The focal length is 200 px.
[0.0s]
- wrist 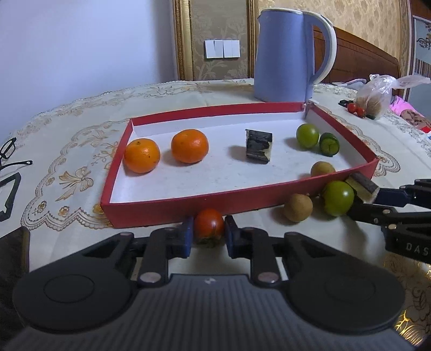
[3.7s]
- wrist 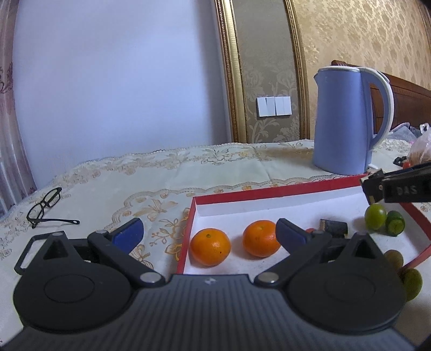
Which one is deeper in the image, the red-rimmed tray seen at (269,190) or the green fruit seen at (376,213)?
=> the red-rimmed tray
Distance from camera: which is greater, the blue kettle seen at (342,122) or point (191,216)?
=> the blue kettle seen at (342,122)
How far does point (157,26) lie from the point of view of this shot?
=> 76.4 centimeters
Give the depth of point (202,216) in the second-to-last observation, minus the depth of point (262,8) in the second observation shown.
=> -56.0 centimeters
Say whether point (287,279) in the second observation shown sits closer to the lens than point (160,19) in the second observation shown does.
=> yes
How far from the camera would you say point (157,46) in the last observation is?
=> 80.2 centimeters
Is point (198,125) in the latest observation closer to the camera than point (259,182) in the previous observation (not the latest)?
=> no
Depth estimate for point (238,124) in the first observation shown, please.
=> 32.8 centimeters
